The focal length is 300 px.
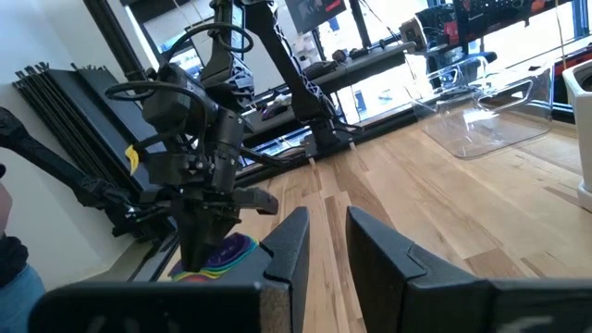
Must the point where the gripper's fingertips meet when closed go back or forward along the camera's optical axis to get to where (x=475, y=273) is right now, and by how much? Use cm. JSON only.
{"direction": "forward", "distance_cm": 18.3}

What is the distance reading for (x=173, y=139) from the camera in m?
0.339

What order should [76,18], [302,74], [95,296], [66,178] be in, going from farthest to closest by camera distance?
[76,18] > [66,178] > [302,74] > [95,296]

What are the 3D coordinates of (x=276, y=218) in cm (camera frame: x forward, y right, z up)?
(56.2, -4.9, -9.6)

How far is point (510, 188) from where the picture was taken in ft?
1.262

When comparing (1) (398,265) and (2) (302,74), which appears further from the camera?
(2) (302,74)

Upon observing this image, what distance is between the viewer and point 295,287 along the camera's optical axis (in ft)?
0.204

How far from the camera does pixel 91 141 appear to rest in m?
2.449

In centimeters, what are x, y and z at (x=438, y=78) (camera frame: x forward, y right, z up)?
(71.5, 32.7, 21.5)

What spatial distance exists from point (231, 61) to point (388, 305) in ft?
1.349

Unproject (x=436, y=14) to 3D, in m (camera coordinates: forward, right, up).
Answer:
(2.468, 1.109, 1.273)

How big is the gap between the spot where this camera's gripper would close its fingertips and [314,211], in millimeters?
429

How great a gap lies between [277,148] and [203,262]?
60.3 centimetres

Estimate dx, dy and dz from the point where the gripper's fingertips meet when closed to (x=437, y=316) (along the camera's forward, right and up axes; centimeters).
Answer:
(-6.0, 1.2, -0.6)

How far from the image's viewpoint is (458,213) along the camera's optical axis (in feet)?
1.252

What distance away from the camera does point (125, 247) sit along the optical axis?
2.780 meters

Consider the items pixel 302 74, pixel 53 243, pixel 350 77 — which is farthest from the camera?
pixel 53 243

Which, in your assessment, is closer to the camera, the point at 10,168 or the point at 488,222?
the point at 488,222

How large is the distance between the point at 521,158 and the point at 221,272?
1.451 ft

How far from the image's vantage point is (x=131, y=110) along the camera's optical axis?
2831 mm

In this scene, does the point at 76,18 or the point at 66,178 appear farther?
the point at 76,18

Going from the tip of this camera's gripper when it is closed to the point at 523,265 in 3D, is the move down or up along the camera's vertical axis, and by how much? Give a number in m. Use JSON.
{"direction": "down", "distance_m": 0.073}

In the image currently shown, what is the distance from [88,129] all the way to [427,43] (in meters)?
2.952

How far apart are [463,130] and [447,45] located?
2256mm

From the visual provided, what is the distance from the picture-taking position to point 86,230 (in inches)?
97.08

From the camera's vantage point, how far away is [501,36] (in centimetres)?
267.5

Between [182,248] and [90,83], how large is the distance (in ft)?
9.494
